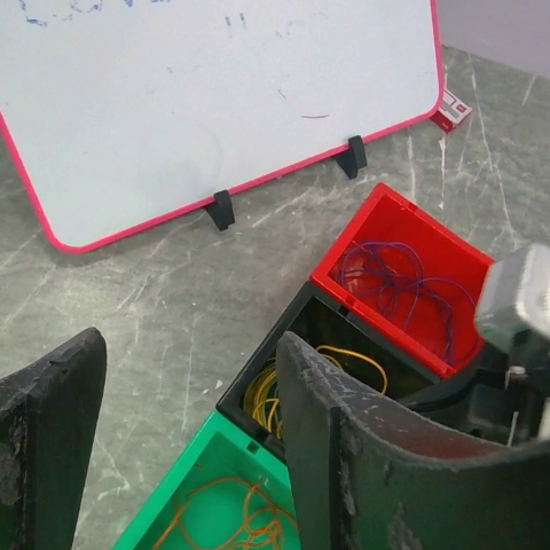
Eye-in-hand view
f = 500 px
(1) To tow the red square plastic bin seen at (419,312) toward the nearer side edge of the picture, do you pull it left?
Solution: No.
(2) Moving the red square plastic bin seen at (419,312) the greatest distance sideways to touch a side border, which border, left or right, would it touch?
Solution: Left.
